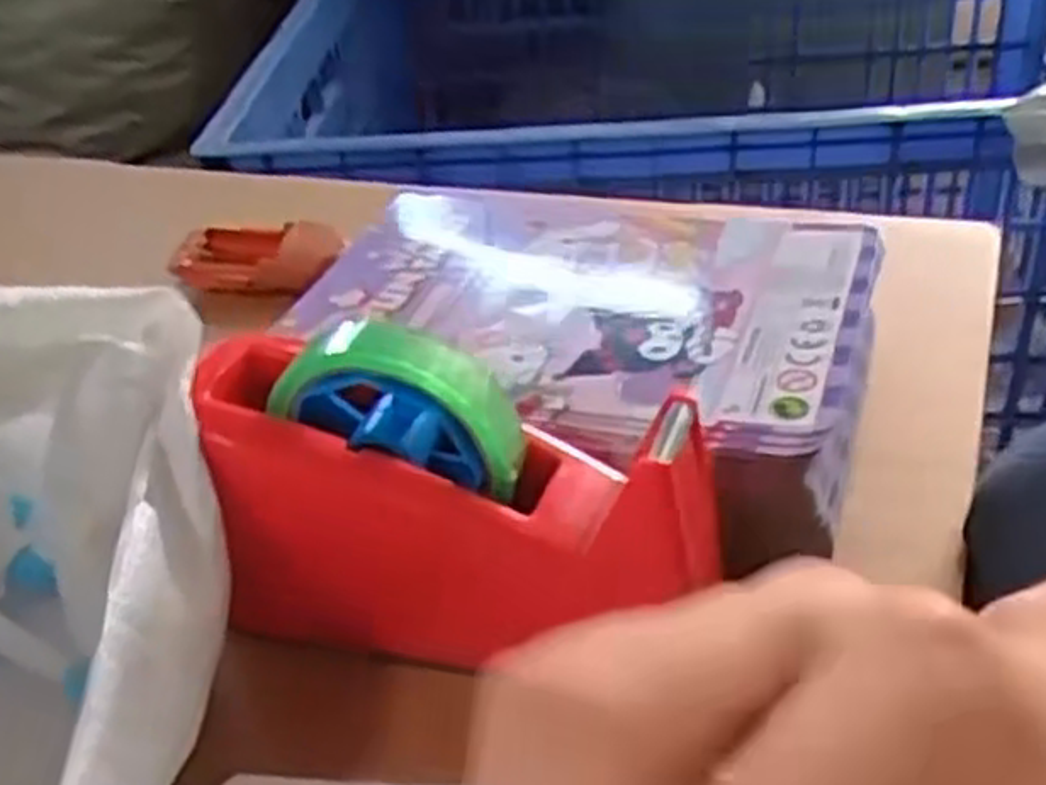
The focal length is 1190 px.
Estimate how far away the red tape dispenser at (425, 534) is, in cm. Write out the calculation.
Endpoints: (209, 470), (720, 547)
True span ≈ 18.4 cm
Span in pixels = √((720 - 209)² + (547 - 470)²) = 517 px
Depth = focal length × true span / span in pixels = 1190 × 18.4 / 517 = 42.4 cm
